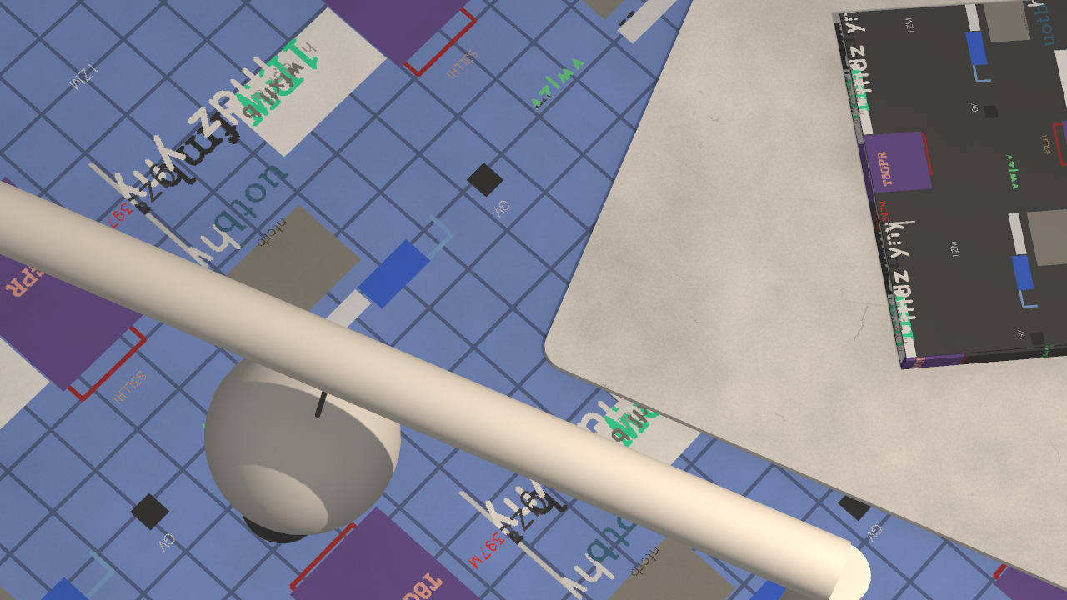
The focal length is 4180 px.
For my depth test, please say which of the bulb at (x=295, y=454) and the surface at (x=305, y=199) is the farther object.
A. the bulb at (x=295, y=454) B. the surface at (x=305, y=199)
B
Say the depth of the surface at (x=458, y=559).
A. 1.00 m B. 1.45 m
B
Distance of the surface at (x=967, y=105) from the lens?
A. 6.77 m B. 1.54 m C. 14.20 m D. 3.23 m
B
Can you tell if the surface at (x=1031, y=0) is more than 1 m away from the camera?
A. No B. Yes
B
